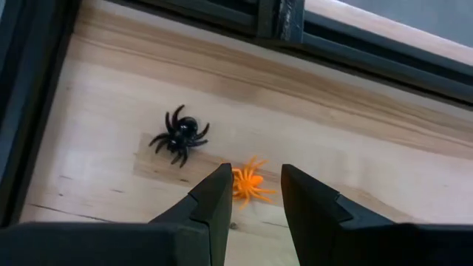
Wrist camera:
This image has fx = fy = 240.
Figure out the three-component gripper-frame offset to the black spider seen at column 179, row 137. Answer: Left 4.3 centimeters; up 0.8 centimeters; forward 3.0 centimeters
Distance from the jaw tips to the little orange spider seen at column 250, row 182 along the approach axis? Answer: 2.8 centimeters
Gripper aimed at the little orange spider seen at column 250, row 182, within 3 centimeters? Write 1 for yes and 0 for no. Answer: 1
